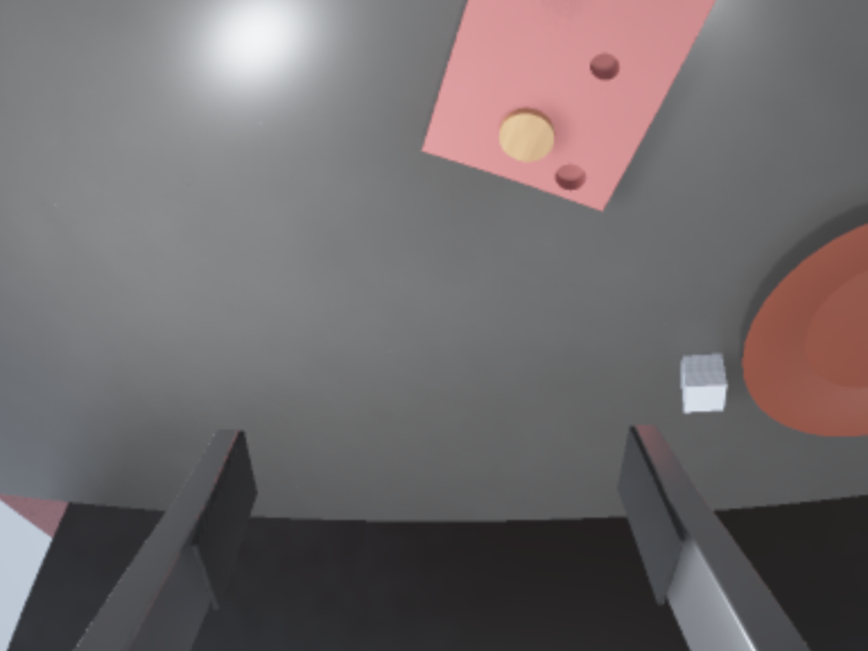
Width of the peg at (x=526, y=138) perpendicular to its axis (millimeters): 28
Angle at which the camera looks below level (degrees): 42
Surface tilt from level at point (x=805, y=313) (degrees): 16
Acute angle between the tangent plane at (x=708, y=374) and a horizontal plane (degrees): 89
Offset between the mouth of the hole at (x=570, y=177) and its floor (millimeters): 10
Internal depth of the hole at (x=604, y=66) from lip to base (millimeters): 11
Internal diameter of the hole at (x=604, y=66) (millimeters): 15
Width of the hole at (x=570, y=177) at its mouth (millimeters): 17
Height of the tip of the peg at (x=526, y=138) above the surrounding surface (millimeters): 7
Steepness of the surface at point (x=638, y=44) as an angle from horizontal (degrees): 0
